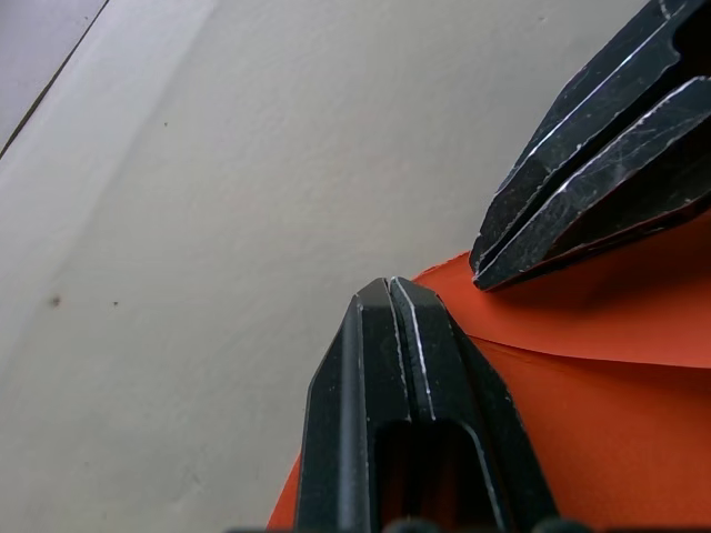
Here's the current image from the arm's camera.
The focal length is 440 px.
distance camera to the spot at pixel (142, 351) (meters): 0.109
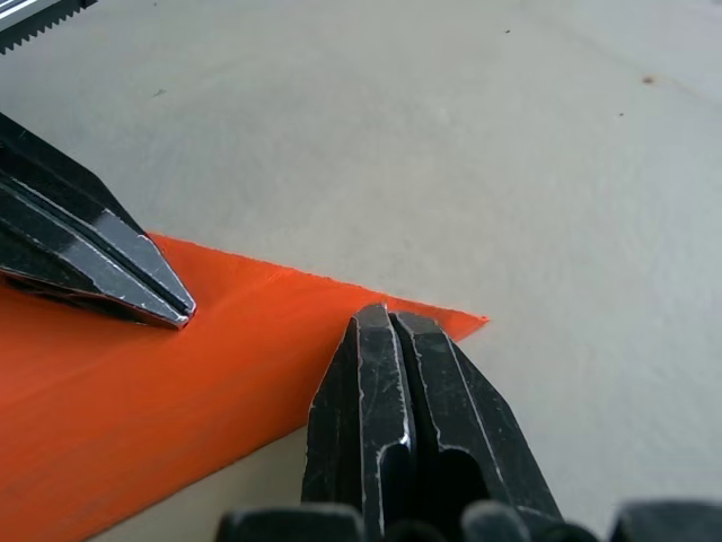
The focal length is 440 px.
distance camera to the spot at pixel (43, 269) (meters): 0.096
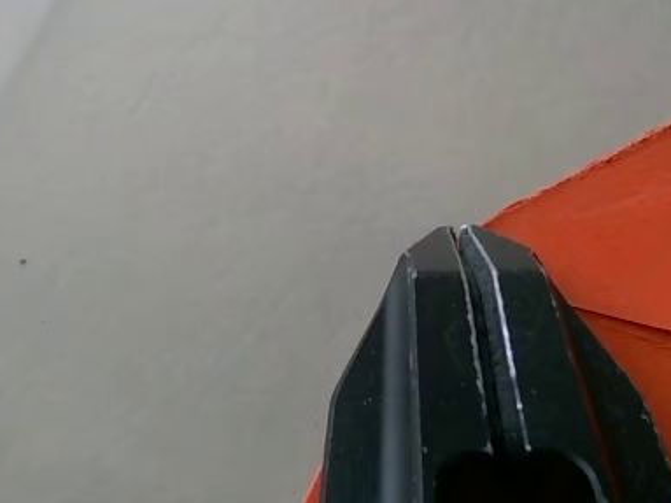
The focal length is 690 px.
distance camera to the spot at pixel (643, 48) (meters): 0.101
